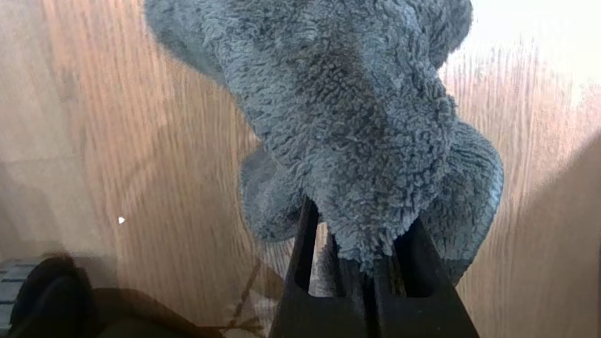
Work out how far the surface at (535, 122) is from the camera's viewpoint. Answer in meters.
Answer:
0.427m, roughly.
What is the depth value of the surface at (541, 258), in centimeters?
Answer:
I'd say 48.1cm.
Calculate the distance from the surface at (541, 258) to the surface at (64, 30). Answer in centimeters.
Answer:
Straight line: 56.6cm.
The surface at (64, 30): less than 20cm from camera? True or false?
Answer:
False
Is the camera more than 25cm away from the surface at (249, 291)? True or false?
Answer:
True
